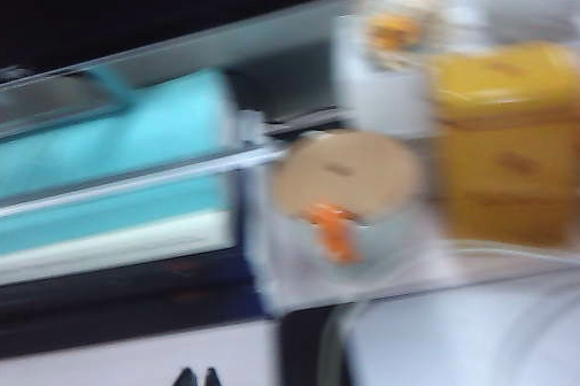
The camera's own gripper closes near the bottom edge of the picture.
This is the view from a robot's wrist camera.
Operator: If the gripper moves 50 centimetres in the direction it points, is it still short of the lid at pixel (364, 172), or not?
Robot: no
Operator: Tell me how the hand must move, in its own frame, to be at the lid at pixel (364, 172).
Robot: right: 8.5 centimetres; down: 11.6 centimetres; forward: 26.4 centimetres
